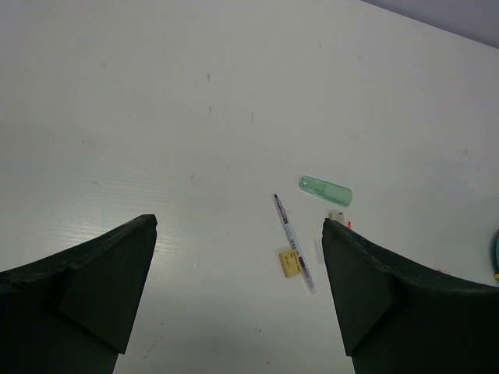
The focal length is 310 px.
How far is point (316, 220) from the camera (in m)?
0.444
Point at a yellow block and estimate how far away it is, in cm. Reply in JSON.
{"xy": [290, 261], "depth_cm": 40.5}
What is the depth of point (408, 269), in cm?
8.4
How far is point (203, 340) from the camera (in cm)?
35.7
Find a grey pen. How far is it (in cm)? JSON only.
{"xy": [290, 233], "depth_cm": 42.2}
